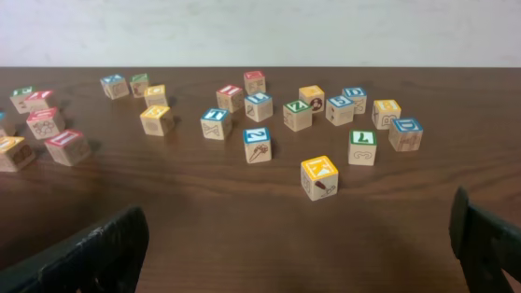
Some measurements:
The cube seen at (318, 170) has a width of 4.1 centimeters.
